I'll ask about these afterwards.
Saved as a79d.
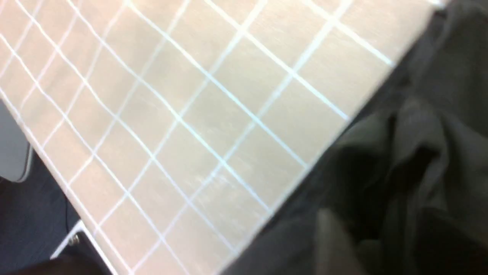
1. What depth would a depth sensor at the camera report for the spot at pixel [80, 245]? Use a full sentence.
The estimated depth of the spot at pixel [80, 245] from the camera is 0.300 m.
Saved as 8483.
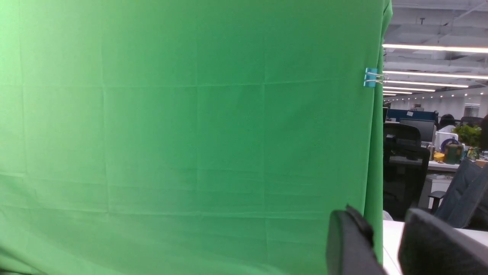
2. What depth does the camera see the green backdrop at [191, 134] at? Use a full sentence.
The green backdrop at [191, 134] lies at roughly 0.657 m from the camera.
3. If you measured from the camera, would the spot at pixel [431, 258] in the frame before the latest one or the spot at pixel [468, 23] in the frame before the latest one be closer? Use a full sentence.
Comparing how far the spot at pixel [431, 258] in the frame before the latest one and the spot at pixel [468, 23] in the frame before the latest one are from the camera, the nearer is the spot at pixel [431, 258] in the frame before the latest one.
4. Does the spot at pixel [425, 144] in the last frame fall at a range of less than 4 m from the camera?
Yes
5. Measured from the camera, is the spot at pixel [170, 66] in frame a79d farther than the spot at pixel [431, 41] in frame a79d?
Yes
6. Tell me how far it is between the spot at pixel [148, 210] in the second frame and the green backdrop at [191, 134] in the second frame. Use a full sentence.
Taking depth into account, the spot at pixel [148, 210] in the second frame and the green backdrop at [191, 134] in the second frame are 0.182 m apart.
